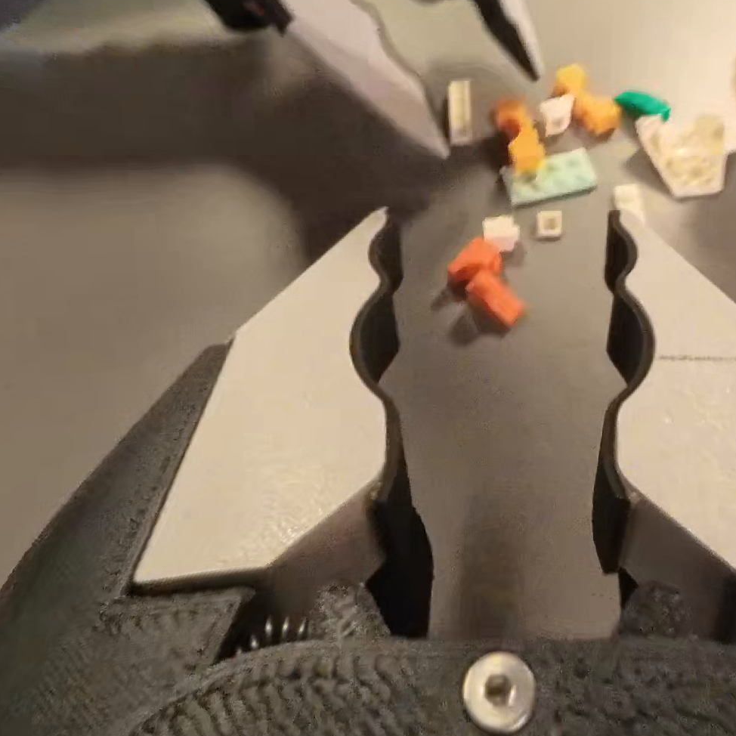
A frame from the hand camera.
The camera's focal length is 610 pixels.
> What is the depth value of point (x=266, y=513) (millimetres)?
77 mm
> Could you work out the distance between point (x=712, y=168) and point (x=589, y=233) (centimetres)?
5.1 cm
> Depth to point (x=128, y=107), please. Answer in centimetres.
26.9 cm
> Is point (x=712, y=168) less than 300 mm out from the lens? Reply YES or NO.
YES
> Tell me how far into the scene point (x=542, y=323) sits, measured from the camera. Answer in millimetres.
183 mm
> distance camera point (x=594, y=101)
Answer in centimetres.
20.7 cm
